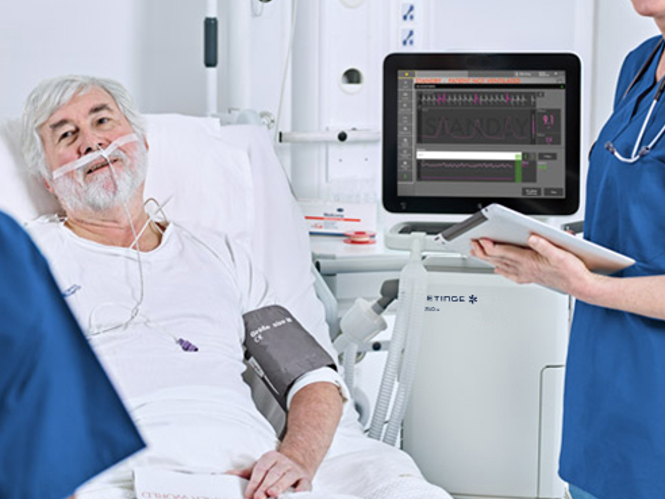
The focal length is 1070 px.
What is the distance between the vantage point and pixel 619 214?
4.95ft

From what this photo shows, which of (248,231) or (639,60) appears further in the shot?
(248,231)

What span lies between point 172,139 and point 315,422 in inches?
31.4

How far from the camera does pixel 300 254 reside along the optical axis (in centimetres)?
227

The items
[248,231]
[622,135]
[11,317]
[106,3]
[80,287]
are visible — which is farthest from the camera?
[106,3]

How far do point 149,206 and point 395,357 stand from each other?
0.61 meters

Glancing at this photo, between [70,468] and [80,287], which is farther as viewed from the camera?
[80,287]

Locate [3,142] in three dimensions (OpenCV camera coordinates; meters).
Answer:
(-0.69, -0.22, 2.22)

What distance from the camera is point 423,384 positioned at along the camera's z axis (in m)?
2.13

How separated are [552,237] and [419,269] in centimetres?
56

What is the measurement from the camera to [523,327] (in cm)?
207

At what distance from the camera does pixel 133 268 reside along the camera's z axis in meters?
1.96

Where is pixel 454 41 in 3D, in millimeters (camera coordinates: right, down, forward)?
(345, -589, 3023)

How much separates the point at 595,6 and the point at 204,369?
194 centimetres

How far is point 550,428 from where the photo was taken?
2.09 meters

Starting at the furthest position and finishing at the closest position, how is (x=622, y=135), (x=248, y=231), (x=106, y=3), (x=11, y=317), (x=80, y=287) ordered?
(x=106, y=3)
(x=248, y=231)
(x=80, y=287)
(x=622, y=135)
(x=11, y=317)

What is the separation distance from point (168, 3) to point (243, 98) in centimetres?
34

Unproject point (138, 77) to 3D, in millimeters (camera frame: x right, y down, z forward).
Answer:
(-512, -453, 2785)

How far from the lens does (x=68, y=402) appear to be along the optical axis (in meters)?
0.66

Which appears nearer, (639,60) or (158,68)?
(639,60)

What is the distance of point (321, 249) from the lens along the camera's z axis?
96.1 inches

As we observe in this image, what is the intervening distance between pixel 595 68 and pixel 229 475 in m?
2.06

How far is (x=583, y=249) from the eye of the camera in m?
1.43
